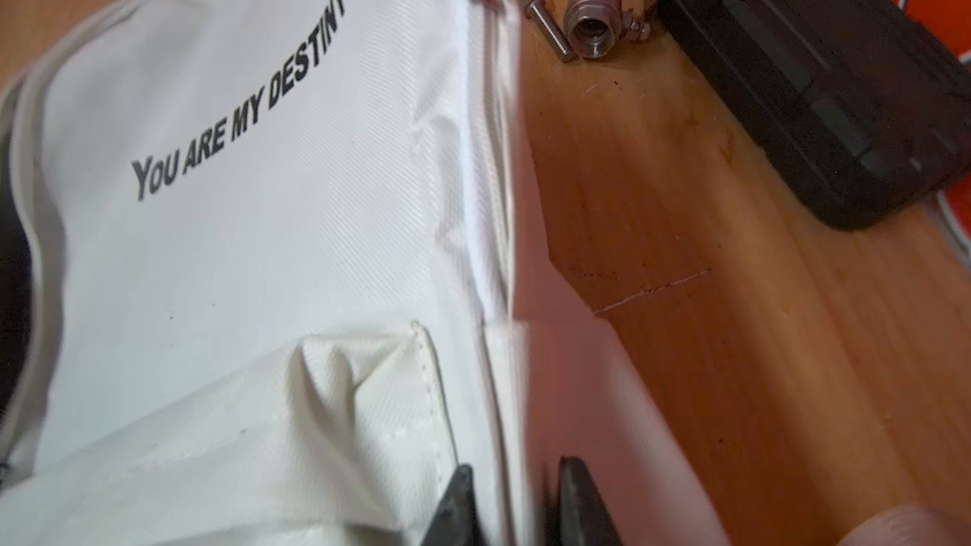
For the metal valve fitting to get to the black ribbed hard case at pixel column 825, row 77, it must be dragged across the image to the right.
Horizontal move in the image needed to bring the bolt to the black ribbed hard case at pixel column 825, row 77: right.
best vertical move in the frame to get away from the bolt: down
